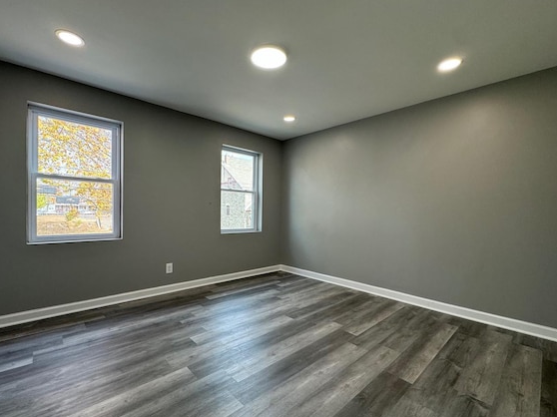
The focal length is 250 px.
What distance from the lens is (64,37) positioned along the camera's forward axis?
198 cm

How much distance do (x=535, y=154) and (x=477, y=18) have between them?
157 centimetres

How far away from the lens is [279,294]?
3.45 metres

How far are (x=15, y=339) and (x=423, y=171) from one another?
464 cm

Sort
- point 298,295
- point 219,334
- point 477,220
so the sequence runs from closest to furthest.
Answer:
1. point 219,334
2. point 477,220
3. point 298,295

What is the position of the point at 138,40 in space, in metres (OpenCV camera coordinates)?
(-1.16, -1.38, 2.03)

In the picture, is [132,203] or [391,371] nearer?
[391,371]

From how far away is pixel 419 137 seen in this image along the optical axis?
10.8ft

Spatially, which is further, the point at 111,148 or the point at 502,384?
the point at 111,148

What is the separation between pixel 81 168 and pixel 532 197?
4805 mm

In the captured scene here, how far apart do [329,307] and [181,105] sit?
10.7ft

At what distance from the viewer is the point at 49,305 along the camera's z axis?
98.2 inches

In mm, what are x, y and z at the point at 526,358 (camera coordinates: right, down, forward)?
(2035, 1244, 2086)

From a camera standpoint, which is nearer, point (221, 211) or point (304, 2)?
point (304, 2)

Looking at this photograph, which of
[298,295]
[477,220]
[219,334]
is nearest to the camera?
[219,334]

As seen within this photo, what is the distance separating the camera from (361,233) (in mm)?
3813

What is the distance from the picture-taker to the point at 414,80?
270 centimetres

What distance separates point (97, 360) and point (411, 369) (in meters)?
2.40

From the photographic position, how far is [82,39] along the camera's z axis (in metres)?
2.01

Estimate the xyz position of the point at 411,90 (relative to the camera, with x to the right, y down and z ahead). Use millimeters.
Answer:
(1506, -1340, 2923)

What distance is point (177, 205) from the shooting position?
3.50 m

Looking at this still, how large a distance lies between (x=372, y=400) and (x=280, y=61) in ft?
9.00

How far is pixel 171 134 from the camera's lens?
3442 mm
